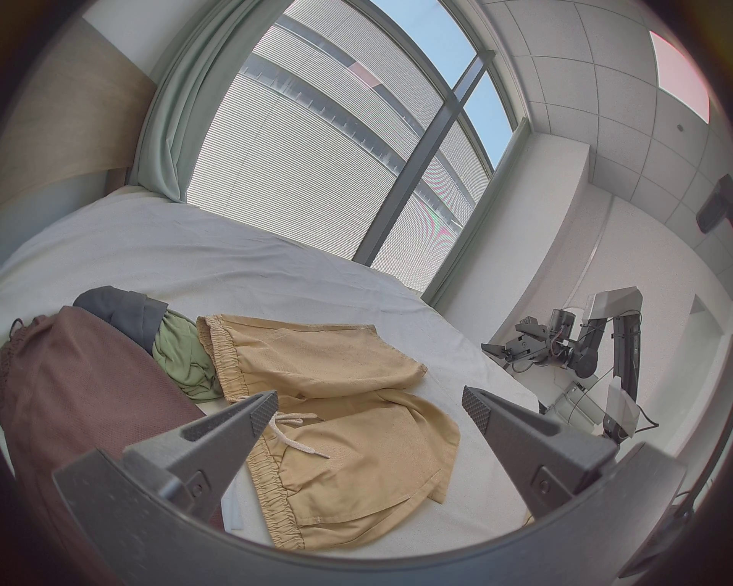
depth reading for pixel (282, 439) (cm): 18.3
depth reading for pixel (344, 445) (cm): 22.2
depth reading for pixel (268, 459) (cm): 16.3
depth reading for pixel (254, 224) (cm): 104.6
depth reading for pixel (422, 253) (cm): 192.4
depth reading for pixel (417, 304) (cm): 131.8
